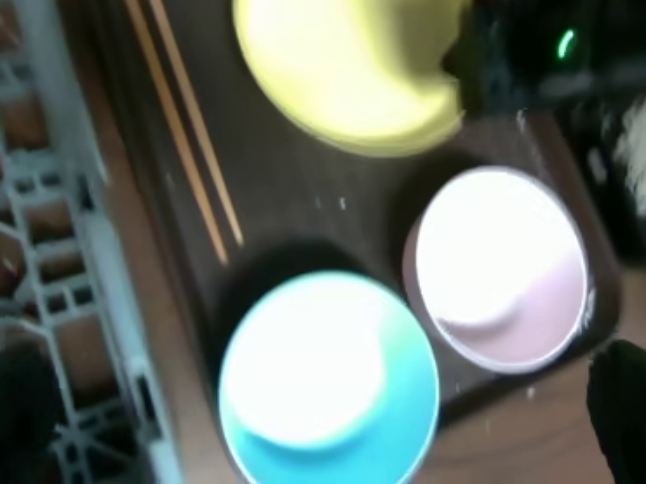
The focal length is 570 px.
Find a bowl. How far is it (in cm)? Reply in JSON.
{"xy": [495, 256], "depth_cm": 38.5}
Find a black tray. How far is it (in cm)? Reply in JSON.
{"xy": [329, 204], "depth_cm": 36.8}
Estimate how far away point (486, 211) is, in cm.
37.4
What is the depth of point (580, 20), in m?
0.272
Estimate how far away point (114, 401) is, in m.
0.293
